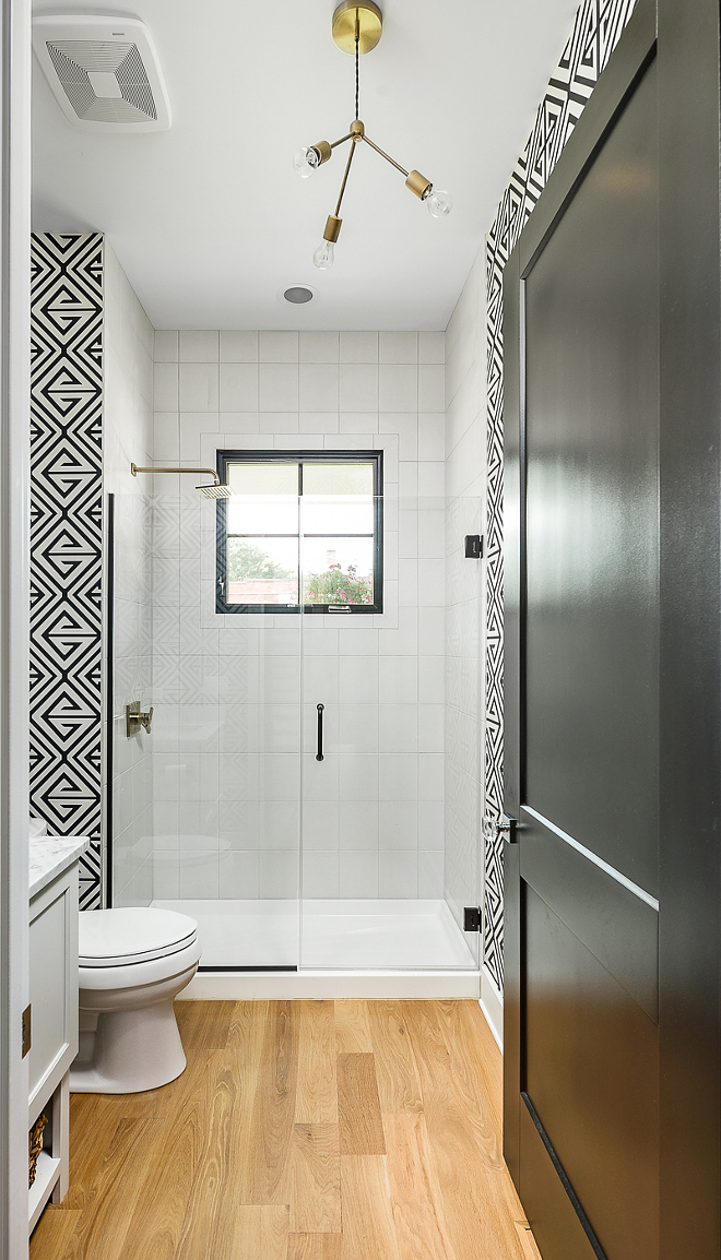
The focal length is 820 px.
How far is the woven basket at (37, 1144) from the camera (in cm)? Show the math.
Opposite edges: (44, 1110), (29, 1188)
True span: about 16.4 cm
Span in the image = sqrt((44 - 29)^2 + (1188 - 1110)^2) = 79 px
Distance from the camera = focal length * true span / span in the image = 820 * 16.4 / 79 = 170.2 cm
